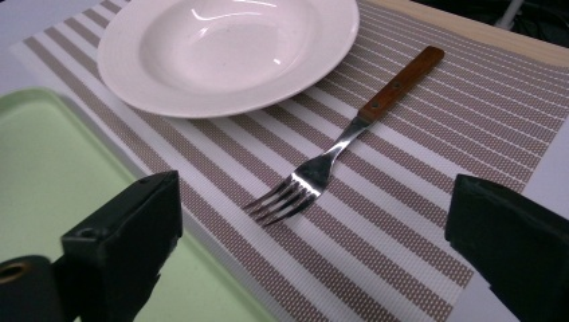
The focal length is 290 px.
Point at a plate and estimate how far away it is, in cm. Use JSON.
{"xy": [201, 58], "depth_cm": 25.9}
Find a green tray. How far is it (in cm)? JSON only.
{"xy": [63, 175], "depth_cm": 20.8}
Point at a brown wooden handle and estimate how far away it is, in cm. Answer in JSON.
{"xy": [431, 55], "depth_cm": 23.0}
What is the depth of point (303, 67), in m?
0.207
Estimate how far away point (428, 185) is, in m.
0.181
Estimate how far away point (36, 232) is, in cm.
18.5
